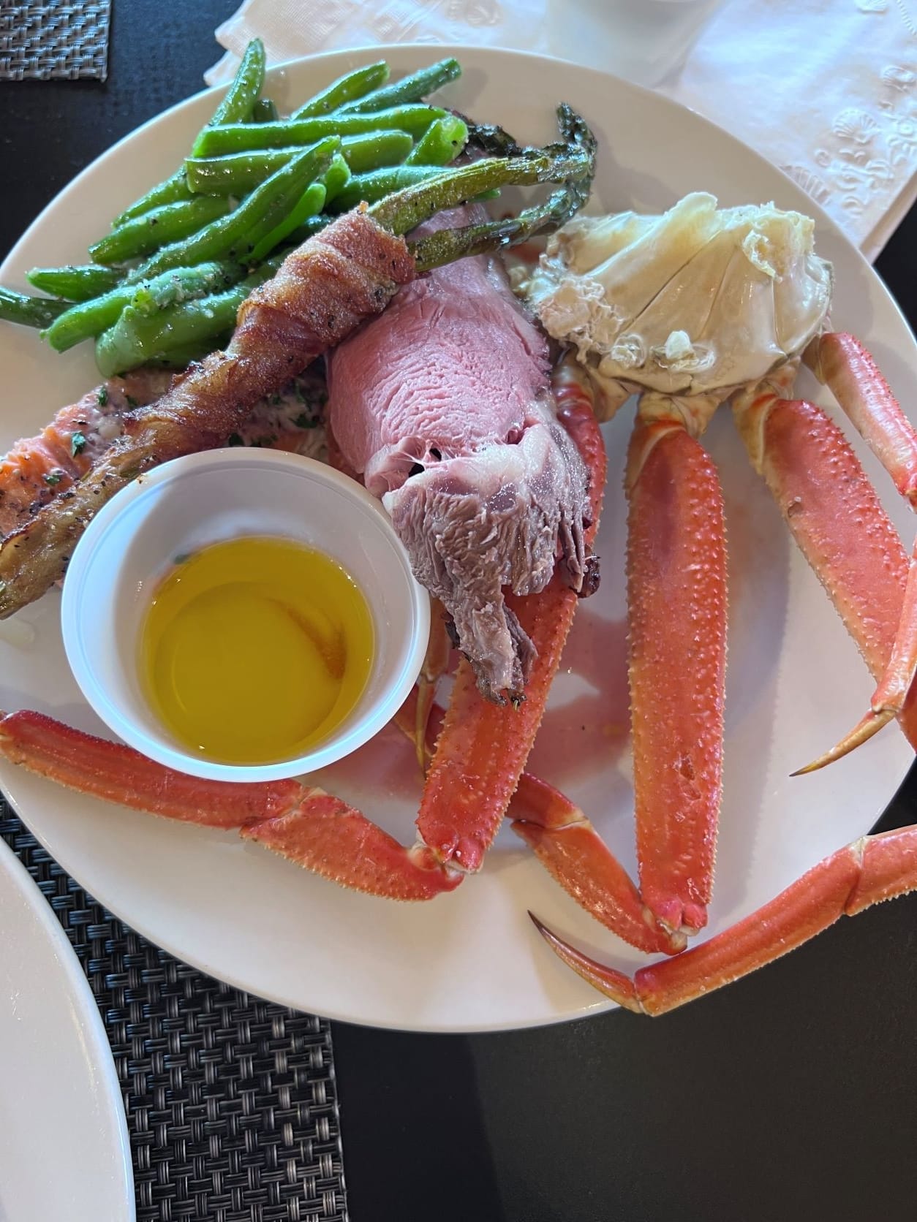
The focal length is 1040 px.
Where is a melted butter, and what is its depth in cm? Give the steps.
Location: (256, 650)
Edge pixels: (153, 709), (358, 589)
Apparent span = √((358 - 153)² + (709 - 589)²) = 238 px
True span ≈ 5.7 cm
Depth = focal length × true span / apparent span = 1040 × 5.7 / 238 = 24.9 cm
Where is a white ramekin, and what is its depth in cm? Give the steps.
Location: (216, 518)
Edge pixels: (61, 603), (409, 577)
Apparent span = √((409 - 61)² + (603 - 577)²) = 349 px
True span ≈ 8.0 cm
Depth = focal length × true span / apparent span = 1040 × 8.0 / 349 = 23.8 cm
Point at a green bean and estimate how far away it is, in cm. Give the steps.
Location: (312, 130)
Edge pixels: (194, 145), (444, 112)
Apparent span = √((444 - 194)² + (145 - 112)²) = 252 px
True span ≈ 6.2 cm
Depth = focal length × true span / apparent span = 1040 × 6.2 / 252 = 25.6 cm
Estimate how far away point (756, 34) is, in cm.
32.4
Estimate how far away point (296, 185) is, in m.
0.25
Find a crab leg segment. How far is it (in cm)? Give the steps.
Location: (678, 667)
Edge pixels: (670, 422), (685, 931)
Apparent span = √((685 - 670)² + (931 - 422)²) = 509 px
True span ≈ 11.9 cm
Depth = focal length × true span / apparent span = 1040 × 11.9 / 509 = 24.3 cm
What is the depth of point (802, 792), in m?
0.24
